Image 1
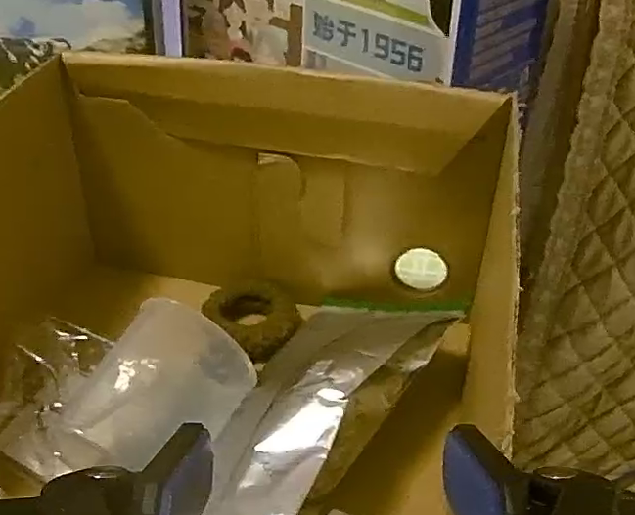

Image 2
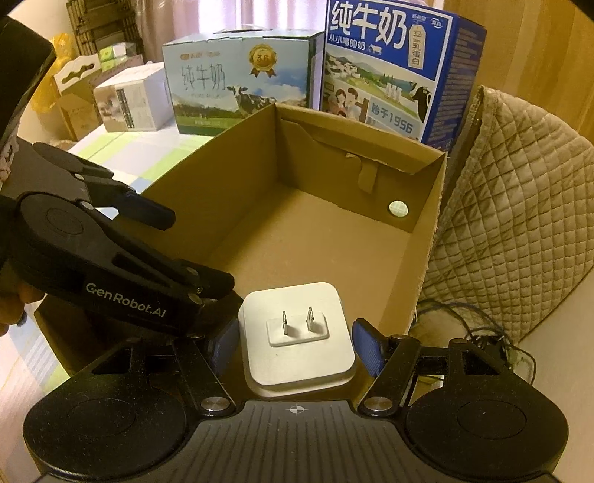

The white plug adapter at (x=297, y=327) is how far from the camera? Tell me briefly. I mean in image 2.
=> Roughly 0.132 m from the viewpoint.
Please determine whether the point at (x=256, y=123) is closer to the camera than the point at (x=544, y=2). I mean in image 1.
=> Yes.
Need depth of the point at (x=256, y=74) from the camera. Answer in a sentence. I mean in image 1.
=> Its depth is about 0.308 m.
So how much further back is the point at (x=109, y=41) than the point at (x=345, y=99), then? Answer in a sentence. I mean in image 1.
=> Depth difference is 0.128 m.
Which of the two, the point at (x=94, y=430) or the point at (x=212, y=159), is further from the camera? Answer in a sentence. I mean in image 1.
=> The point at (x=212, y=159) is deeper.
